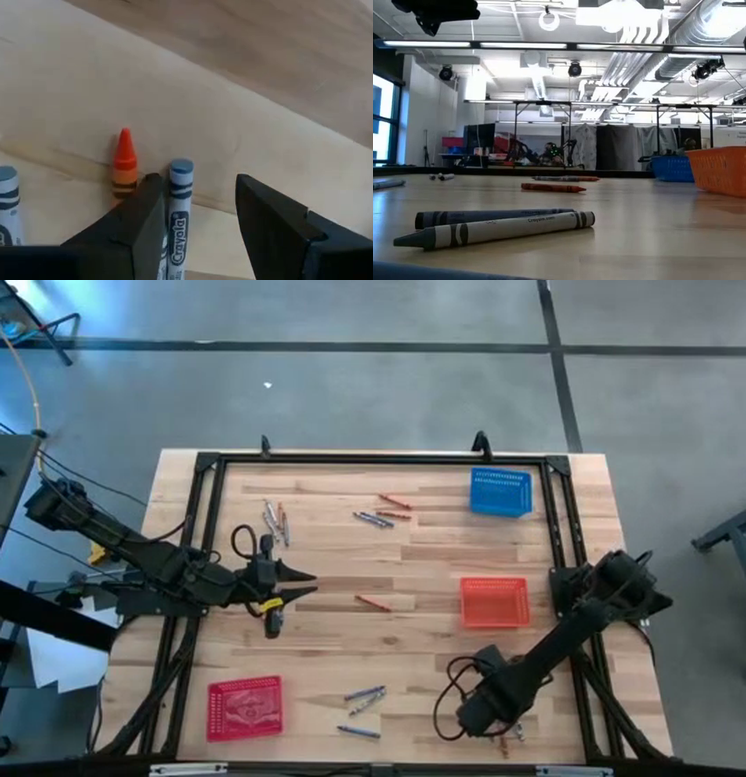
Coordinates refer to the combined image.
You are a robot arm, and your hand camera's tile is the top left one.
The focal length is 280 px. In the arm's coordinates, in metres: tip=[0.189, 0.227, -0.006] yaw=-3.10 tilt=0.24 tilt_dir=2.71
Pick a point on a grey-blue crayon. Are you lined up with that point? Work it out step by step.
Grey-blue crayon: at (178, 202)
Going straight down, the gripper lands at: (201, 177)
Gap right in the picture ≈ -0.010 m
Gap up in the picture ≈ -0.006 m
Picture right, in the arm's axes = (cos(yaw), sin(yaw)) = (cos(-3.10), sin(-3.10)) = (-0.999, -0.042)
Picture up, in the arm's axes = (-sin(yaw), cos(yaw)) = (0.042, -0.999)
Move = gap right * picture right + gap up * picture up = -0.010 * (-0.999, -0.042) + (-0.006) * (0.042, -0.999) = (0.010, 0.006) m
New position = tip + move = (0.189, 0.227) + (0.010, 0.006) = (0.199, 0.233) m
Length of the move = sqrt(0.010^2 + 0.006^2) = 0.012 m
Lined up (within 0.02 m)? 0.012 < 0.02, so yes
